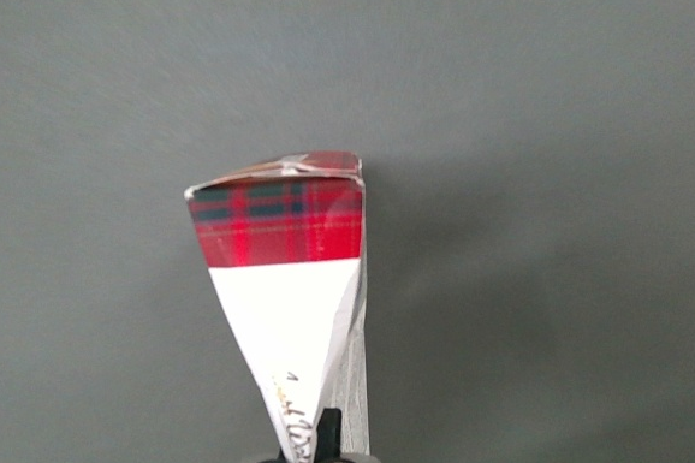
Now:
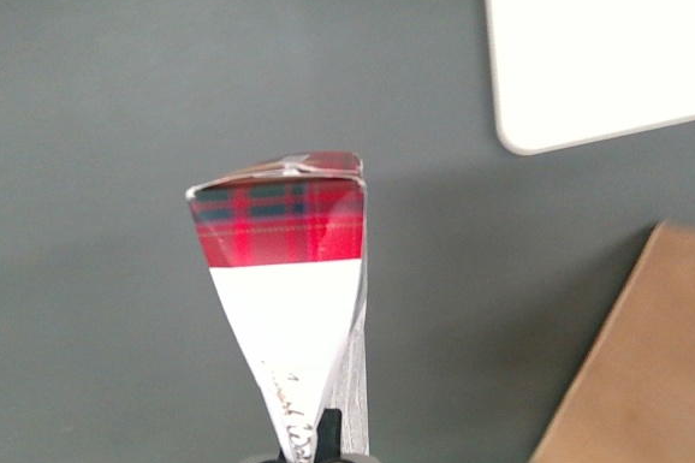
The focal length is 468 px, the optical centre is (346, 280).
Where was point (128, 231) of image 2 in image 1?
[63, 179]
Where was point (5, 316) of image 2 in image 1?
out of view
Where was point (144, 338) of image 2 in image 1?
[145, 392]
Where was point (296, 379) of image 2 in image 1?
moved
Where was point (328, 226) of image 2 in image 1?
moved
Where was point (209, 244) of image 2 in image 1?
moved
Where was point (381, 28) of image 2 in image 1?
out of view
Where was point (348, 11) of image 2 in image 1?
out of view
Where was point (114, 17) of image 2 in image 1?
out of view
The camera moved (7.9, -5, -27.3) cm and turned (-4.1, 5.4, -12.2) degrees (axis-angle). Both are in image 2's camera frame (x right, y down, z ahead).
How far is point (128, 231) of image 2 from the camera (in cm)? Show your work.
Same point in image 1: (63, 179)
Lens distortion: small
With the camera's turn undone = (63, 179) rotated by (4.1, -5.4, 12.2) degrees = (26, 68)
Disparity in y = 68 - 231 = -163 px
Pixels from centre = 68 - 280 = -212 px
Depth = (focal length * move down - pixels from centre * move ahead) / disparity = (468 * (-5) - (-212) * (-27.3)) / (-163) = (-2340 - 5787.6) / (-163) = -8127.6 / (-163) = 49.9 cm
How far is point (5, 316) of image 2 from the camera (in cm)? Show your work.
Same point in image 1: out of view, so can't triangulate
Estimated depth: about 52.7 cm
